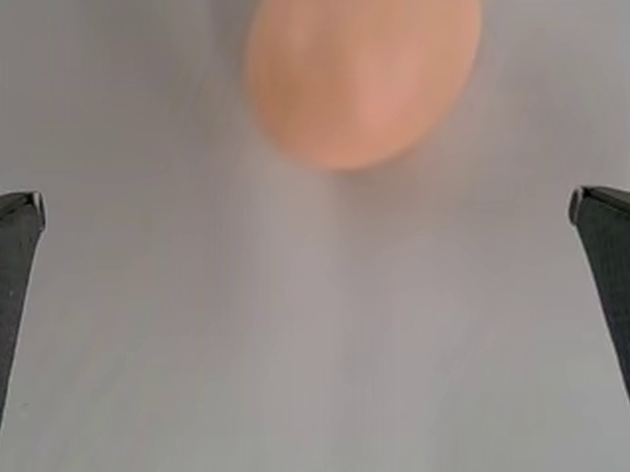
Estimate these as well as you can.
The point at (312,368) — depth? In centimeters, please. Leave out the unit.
15.3
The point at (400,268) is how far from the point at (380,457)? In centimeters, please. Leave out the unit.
3.5
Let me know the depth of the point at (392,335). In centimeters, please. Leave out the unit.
15.4
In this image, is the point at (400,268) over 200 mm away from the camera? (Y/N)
N
